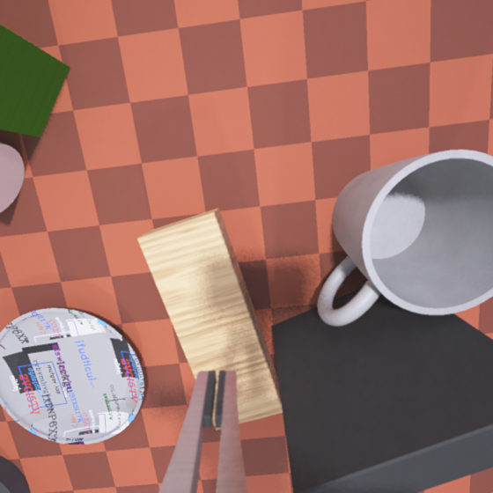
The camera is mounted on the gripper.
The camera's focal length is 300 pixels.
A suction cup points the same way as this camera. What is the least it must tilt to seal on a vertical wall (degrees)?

Approx. 77°.

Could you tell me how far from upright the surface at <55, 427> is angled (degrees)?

Approx. 61°.

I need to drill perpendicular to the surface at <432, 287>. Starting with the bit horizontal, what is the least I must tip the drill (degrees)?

Approx. 3°.

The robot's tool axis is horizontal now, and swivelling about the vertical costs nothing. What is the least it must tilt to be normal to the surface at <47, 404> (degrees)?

Approx. 90°.

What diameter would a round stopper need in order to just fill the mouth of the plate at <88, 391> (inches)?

Approx. 5 inches.

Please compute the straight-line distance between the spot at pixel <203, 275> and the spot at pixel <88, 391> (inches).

Approx. 6 inches.

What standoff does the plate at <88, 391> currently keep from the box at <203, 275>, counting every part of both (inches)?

Approx. 2 inches.

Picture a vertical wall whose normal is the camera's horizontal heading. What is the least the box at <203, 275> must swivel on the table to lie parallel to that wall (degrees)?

Approx. 72°.

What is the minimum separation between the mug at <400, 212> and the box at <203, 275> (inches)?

Approx. 2 inches.

